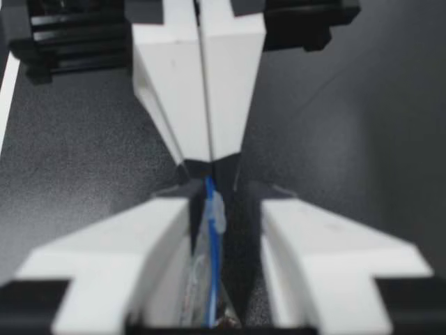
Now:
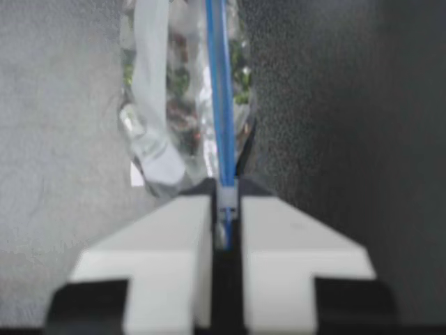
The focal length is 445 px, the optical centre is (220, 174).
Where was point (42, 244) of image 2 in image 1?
out of view
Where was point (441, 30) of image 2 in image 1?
out of view
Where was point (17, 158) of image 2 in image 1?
out of view
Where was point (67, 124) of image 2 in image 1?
out of view
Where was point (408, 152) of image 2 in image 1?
out of view
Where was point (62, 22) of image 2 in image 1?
out of view
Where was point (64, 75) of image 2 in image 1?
out of view
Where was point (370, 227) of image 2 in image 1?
out of view
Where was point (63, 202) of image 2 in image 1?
out of view
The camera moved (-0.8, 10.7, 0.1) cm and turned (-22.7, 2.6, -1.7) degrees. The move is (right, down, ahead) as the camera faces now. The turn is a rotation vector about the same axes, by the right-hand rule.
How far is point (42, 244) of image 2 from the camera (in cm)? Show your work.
In image 1: out of view, so can't triangulate
Depth ≈ 21.9 cm
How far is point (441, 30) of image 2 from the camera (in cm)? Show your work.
In image 1: out of view, so can't triangulate
Depth ≈ 24.2 cm
